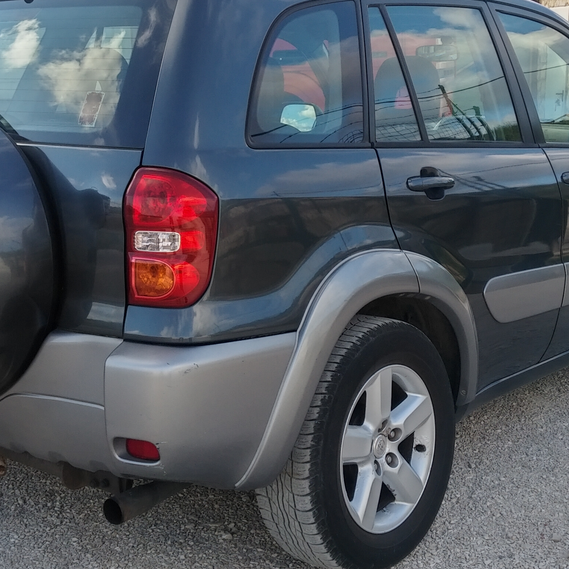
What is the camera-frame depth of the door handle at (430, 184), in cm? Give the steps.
Edges: (406, 179), (453, 186)
Real size across the line of sight ≈ 12.9 cm
Size in pixels = √((453 - 406)² + (186 - 179)²) = 48 px
Focal length ≈ 1040 px
Distance = focal length · real size / size in pixels = 1040 · 12.9 / 48 = 279.5 cm
